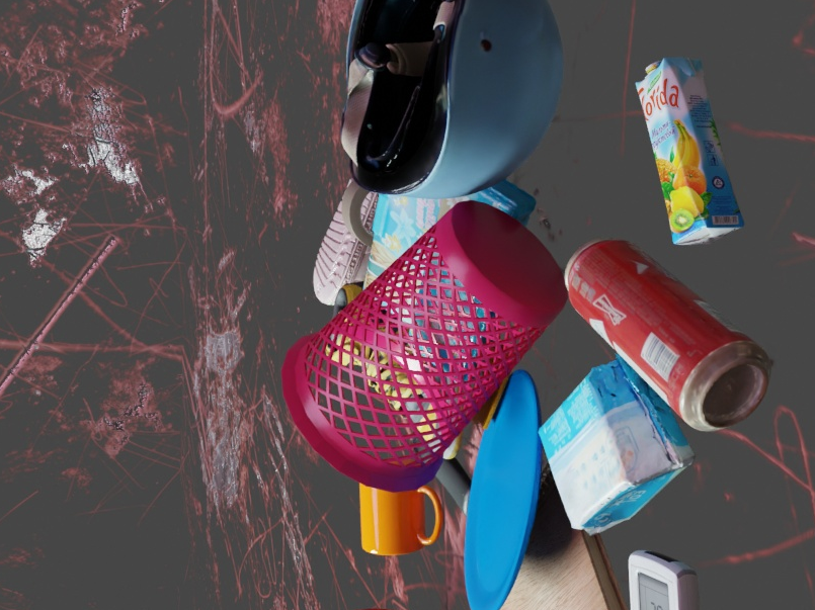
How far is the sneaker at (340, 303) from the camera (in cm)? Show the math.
Opposite edges: (346, 284), (445, 460)
True size across the line of sight ≈ 22.9 cm
Size in the image = √((445 - 346)² + (460 - 284)²) = 202 px
Focal length ≈ 930 px
Depth = focal length × true size / size in the image = 930 × 22.9 / 202 = 105.4 cm
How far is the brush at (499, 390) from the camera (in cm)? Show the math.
Opposite edges: (518, 357), (476, 427)
True size across the line of sight ≈ 8.0 cm
Size in the image = √((518 - 476)² + (427 - 357)²) = 82 px
Depth = focal length × true size / size in the image = 930 × 8.0 / 82 = 90.7 cm
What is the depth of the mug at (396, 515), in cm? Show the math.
Opposite edges: (359, 519), (444, 519)
True size across the line of sight ≈ 10.1 cm
Size in the image = 444 - 359 = 85 px
Depth = focal length × true size / size in the image = 930 × 10.1 / 85 = 110.5 cm
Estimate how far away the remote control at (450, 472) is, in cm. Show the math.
Opposite edges: (455, 438), (467, 512)
True size across the line of sight ≈ 8.5 cm
Size in the image = √((467 - 455)² + (512 - 438)²) = 75 px
Depth = focal length × true size / size in the image = 930 × 8.5 / 75 = 105.4 cm
